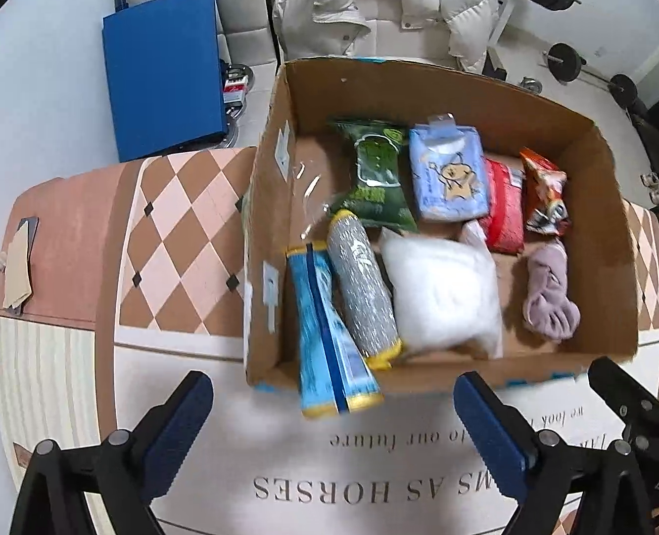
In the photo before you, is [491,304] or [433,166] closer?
[491,304]

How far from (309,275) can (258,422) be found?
0.506ft

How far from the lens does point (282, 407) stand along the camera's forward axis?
10.30 inches

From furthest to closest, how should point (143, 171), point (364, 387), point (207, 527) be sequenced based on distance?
point (143, 171)
point (207, 527)
point (364, 387)

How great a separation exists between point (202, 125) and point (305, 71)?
50.0 centimetres

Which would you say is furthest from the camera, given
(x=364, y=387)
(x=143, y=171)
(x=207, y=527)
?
(x=143, y=171)

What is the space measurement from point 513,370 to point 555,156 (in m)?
0.276

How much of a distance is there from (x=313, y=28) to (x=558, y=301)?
0.761m

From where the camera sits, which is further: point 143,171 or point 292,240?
point 143,171

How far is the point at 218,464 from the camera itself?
0.248m

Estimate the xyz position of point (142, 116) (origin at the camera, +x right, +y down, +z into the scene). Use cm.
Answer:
(-45.5, -37.9, 57.4)

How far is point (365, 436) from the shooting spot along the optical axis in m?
0.255

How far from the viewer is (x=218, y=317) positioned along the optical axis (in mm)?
280

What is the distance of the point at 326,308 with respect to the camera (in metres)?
0.194

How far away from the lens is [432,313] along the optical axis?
0.219 metres

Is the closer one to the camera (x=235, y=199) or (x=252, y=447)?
(x=252, y=447)

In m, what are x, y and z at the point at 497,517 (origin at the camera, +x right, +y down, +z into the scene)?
(0.203, 0.296, 0.226)

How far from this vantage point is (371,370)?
21.4cm

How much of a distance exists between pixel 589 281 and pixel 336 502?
0.355 metres

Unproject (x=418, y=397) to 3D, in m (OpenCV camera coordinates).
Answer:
(0.085, 0.124, 0.263)

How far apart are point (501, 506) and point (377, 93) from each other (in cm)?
46.9

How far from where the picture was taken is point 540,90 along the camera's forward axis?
3.722ft

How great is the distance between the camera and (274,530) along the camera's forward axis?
230mm
